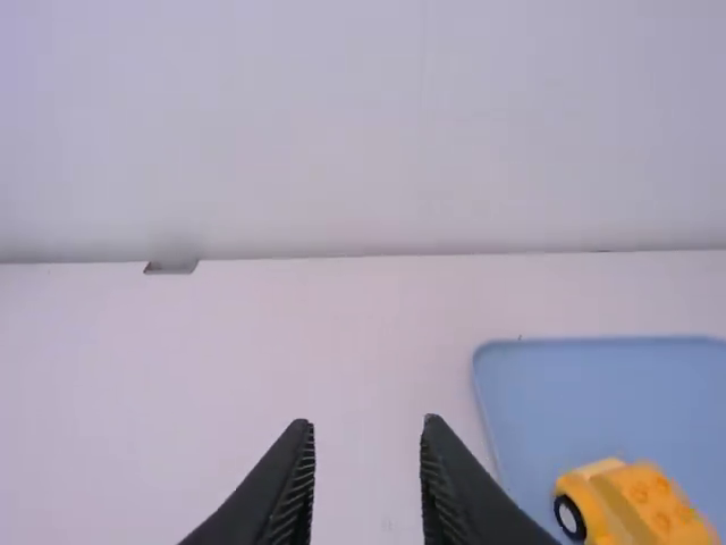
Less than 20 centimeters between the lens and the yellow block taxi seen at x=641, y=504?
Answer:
No.
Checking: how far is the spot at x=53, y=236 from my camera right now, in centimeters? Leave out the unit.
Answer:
59.5
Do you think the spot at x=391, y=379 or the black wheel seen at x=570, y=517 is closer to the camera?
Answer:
black wheel seen at x=570, y=517
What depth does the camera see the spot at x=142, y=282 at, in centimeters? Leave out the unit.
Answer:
55.0
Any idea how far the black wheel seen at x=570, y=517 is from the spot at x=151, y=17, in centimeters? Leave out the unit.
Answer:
57.3
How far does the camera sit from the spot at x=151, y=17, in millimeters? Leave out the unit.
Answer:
449
